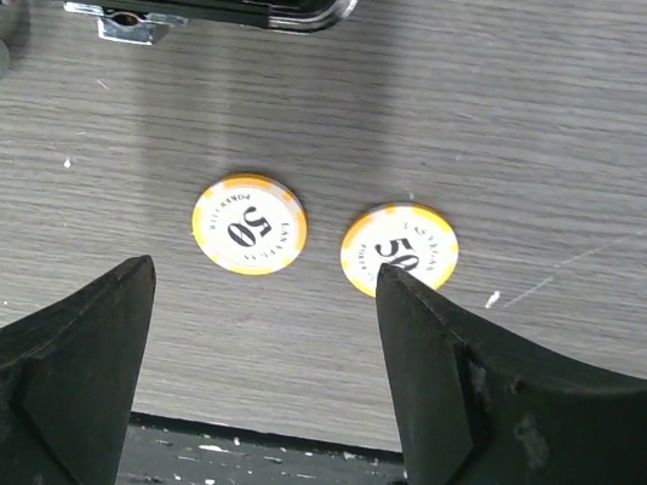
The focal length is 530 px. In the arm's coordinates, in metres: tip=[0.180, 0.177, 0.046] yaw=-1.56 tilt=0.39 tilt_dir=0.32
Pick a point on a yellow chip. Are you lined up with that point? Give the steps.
Yellow chip: at (248, 224)
Where the gripper would land: (275, 214)
Error right in the image ≈ -0.010 m
Error up in the image ≈ -0.005 m
Image right, in the arm's axes = (cos(yaw), sin(yaw)) = (cos(-1.56), sin(-1.56)) = (0.011, -1.000)
Image up, in the arm's axes = (-sin(yaw), cos(yaw)) = (1.000, 0.011)
Move = error right × image right + error up × image up = -0.010 × (0.011, -1.000) + (-0.005) × (1.000, 0.011) = (-0.005, 0.010) m
Goal = tip + move = (0.180, 0.177) + (-0.005, 0.010) = (0.175, 0.187) m
Distance to move = √((-0.005)² + 0.010²) = 0.011 m
Lined up (within 0.02 m)? 0.011 < 0.02, so yes
